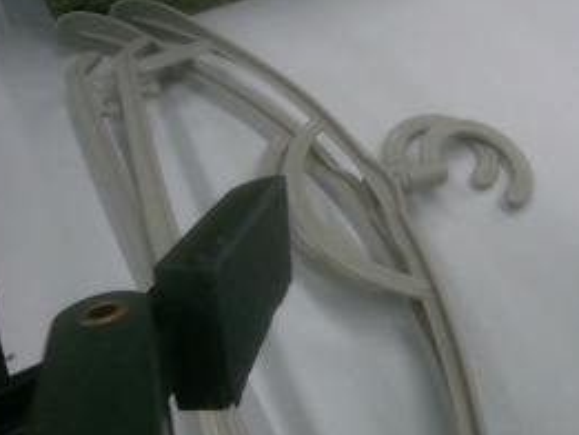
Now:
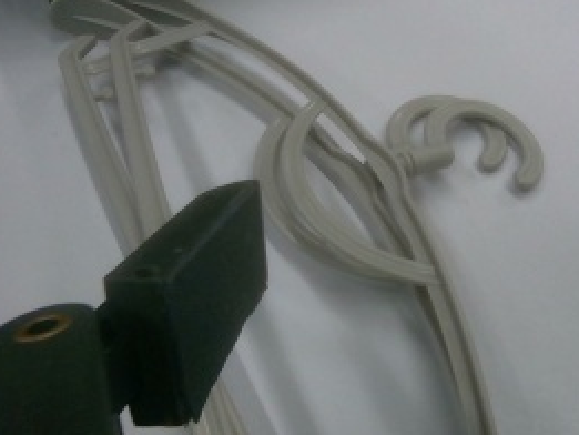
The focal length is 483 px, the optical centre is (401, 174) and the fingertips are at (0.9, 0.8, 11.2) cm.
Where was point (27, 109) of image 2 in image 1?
[32, 122]
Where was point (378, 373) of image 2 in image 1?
[375, 381]
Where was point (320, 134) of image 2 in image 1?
[320, 152]
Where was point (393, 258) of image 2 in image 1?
[390, 273]
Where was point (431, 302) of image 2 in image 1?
[426, 315]
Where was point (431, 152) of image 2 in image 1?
[426, 170]
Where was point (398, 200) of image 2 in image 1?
[394, 217]
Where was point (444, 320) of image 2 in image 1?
[438, 332]
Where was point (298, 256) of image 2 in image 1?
[299, 270]
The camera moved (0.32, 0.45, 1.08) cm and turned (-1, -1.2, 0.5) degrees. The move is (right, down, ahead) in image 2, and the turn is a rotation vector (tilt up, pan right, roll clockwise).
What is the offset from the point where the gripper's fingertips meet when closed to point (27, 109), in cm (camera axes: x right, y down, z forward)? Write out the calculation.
In image 1: (32, 122)
Lens distortion: small
Corrected for the turn = (32, 122) rotated by (1, 1.2, -0.5) degrees = (47, 117)
Parallax in x = 47 - 27 = 20 px
Pixels from centre = 47 - 401 = -354 px
Depth = (focal length · move right - pixels from centre · move ahead) / parallax = (483 · 0.32 - (-354) · 1.08) / 20 = (154.56 - (-382.32)) / 20 = 536.88 / 20 = 26.8 cm
Right of the camera ≈ -21.0 cm
Down from the camera ≈ -3.7 cm
From the fingertips = (right, down, depth) - fingertips = (-21.0, -3.7, 26.8) - (0.9, 0.8, 11.2) = (-21.9, -4.5, 15.6) cm
If I closed now, would that point be between the fingertips? no
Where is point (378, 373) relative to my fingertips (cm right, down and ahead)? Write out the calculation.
In image 1: (375, 381)
Lens distortion: small
Corrected for the turn = (375, 381) rotated by (1, 1.2, -0.5) degrees = (387, 371)
Parallax in x = 387 - 378 = 9 px, too small to triangulate
Depth by eye ≈ 18.1 cm
Right of the camera = (x - centre x) · depth / focal length = (378 - 401) · 18.1 / 483 = -0.9 cm
Down from the camera = (y - centre y) · depth / focal length = (373 - 174) · 18.1 / 483 = 7.5 cm
From the fingertips = (right, down, depth) - fingertips = (-0.9, 7.5, 18.1) - (0.9, 0.8, 11.2) = (-1.8, 6.7, 6.9) cm
If I closed now, would that point be between the fingertips? no
